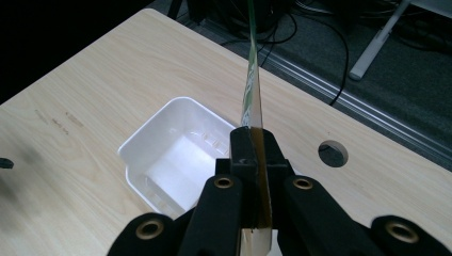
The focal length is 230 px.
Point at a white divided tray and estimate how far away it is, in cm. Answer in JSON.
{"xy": [170, 152], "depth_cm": 39.0}
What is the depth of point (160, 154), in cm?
38.0
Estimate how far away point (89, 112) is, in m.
0.438
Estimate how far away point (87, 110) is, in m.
0.441
